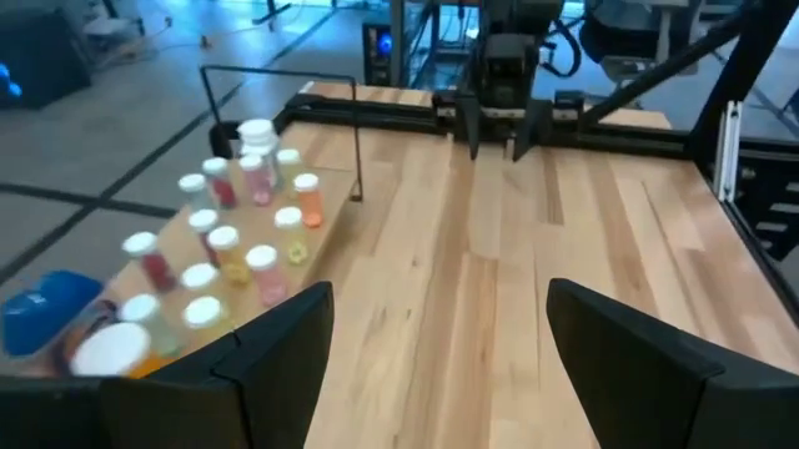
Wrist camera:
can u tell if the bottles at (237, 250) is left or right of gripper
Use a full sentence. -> Relative to the end effector, the bottles at (237, 250) falls on the left.
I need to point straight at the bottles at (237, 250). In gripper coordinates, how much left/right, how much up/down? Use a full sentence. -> In the end effector's frame, pointing the fingers straight at the bottles at (237, 250) calls for a shift of 0.170 m to the left and 0.096 m down.
